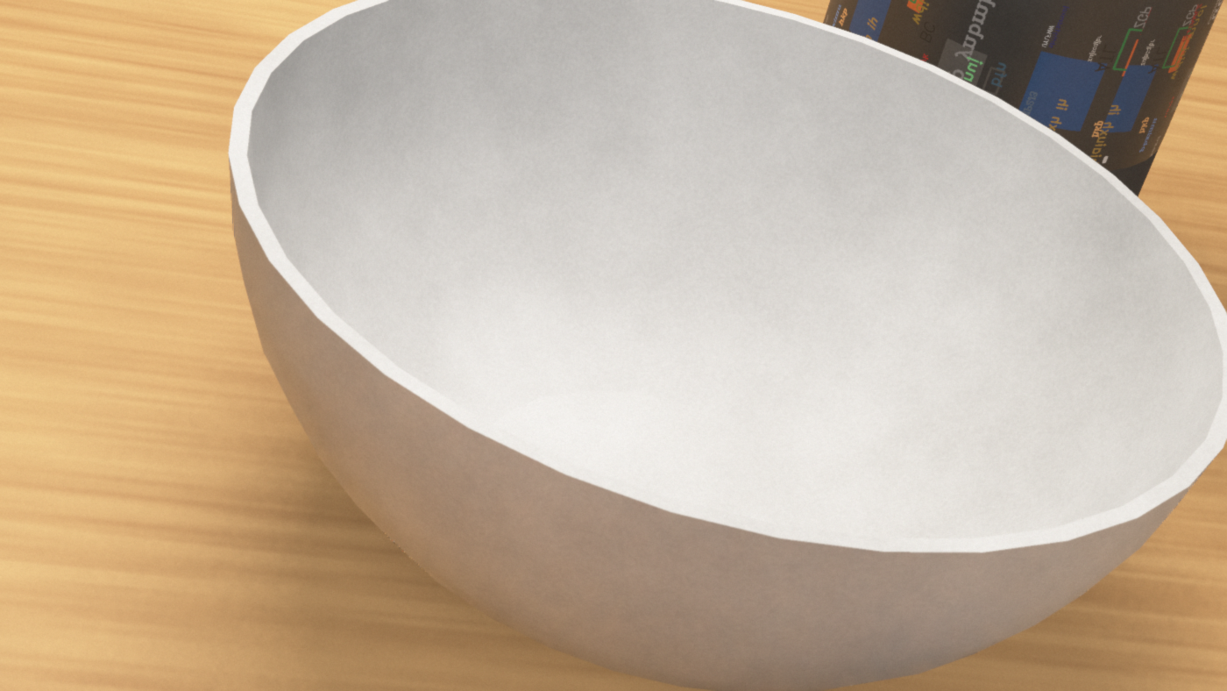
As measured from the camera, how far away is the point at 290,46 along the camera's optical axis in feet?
1.253

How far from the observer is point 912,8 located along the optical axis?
0.479 metres

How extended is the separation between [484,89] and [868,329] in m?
0.095

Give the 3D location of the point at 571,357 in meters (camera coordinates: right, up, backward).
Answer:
(-0.009, -0.002, -0.438)

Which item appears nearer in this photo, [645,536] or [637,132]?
[645,536]

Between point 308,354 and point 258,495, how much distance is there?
7.4cm

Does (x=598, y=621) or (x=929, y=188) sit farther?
(x=929, y=188)

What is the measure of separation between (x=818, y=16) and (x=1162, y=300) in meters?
0.251

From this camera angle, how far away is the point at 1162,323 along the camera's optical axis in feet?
1.298

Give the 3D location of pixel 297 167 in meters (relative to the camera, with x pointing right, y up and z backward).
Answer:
(-0.059, 0.033, -0.390)

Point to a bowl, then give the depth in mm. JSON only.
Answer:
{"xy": [715, 331], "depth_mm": 449}

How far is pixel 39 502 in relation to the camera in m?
0.373

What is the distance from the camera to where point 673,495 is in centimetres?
41.1

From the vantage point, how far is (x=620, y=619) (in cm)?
31.7

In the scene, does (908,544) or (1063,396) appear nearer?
(908,544)

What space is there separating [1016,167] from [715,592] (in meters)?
0.160

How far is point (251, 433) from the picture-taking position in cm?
40.3

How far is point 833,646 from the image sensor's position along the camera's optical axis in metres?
0.318
